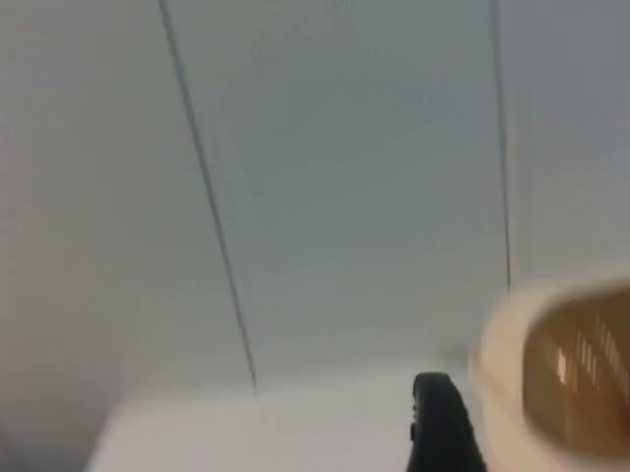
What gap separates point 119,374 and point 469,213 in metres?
0.390

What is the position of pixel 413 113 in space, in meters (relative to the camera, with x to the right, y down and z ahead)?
(0.078, -0.110, 0.499)

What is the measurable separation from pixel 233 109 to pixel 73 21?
0.139 metres

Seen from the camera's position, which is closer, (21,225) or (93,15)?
(93,15)

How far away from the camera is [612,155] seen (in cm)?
51.5

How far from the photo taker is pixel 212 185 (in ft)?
1.750

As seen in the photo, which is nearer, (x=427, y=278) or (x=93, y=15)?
(x=93, y=15)

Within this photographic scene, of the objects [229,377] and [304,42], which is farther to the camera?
[229,377]

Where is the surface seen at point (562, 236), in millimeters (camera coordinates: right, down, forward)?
(220, -9, 550)

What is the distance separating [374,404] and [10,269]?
1.218ft

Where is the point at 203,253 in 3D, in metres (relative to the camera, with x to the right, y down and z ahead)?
(-0.109, 0.006, 0.567)

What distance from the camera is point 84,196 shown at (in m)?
0.544

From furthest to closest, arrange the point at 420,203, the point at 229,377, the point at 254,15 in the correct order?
the point at 229,377
the point at 420,203
the point at 254,15

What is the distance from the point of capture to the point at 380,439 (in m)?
0.539

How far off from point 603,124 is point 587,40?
7.2 centimetres

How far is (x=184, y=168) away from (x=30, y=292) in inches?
8.16

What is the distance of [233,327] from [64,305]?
0.166 m

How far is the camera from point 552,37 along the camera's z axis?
47.0 cm

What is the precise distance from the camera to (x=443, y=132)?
50.6cm

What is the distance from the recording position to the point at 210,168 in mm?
526

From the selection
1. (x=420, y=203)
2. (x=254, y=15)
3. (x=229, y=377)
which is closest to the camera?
(x=254, y=15)

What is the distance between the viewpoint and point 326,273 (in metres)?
0.573

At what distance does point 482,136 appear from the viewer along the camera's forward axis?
50.7 centimetres
